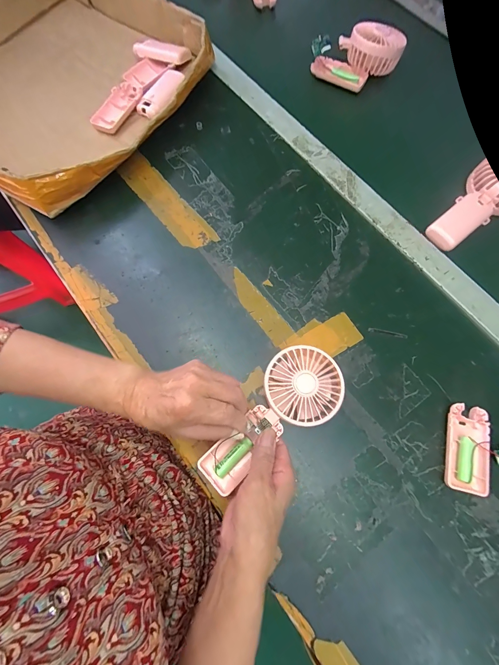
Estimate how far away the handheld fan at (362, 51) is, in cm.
48.0
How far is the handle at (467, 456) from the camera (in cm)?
33.2
